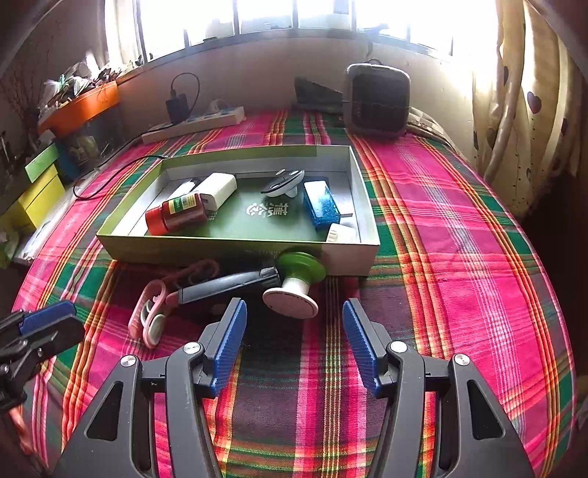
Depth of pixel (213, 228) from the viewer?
201 mm
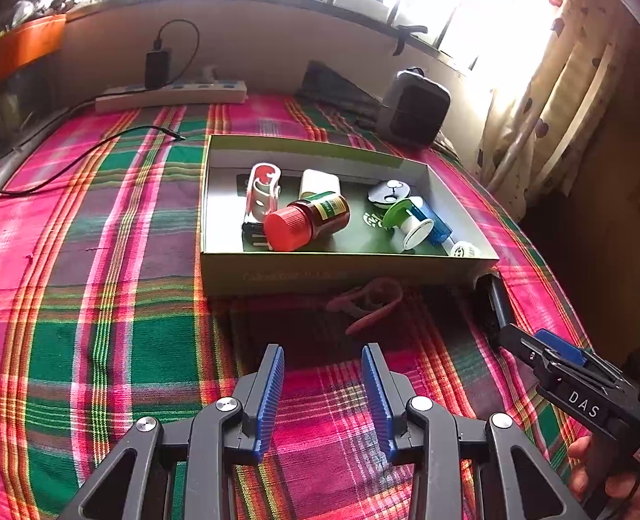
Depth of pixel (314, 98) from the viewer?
489 mm
